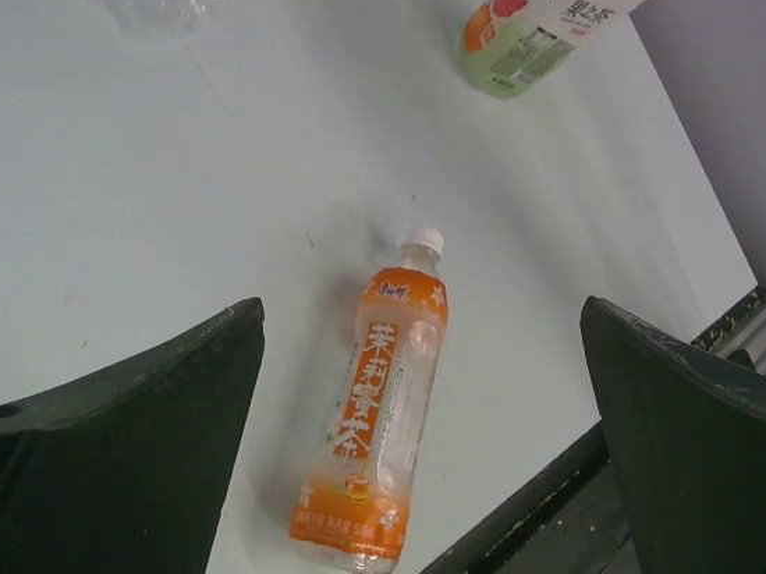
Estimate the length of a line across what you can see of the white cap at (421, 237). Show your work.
True size ≈ 2.7 cm
Edges: (409, 233), (443, 245)
Size in the image = sqrt((443 - 409)^2 + (245 - 233)^2) = 36 px
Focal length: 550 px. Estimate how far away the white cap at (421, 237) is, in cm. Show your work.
Depth = focal length * true size / size in the image = 550 * 2.7 / 36 = 41.2 cm
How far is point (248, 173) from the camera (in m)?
0.380
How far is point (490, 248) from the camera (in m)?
0.489
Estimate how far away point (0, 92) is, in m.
0.309
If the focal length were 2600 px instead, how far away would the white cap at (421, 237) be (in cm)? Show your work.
Depth = focal length * true size / size in the image = 2600 * 2.7 / 36 = 195.0 cm
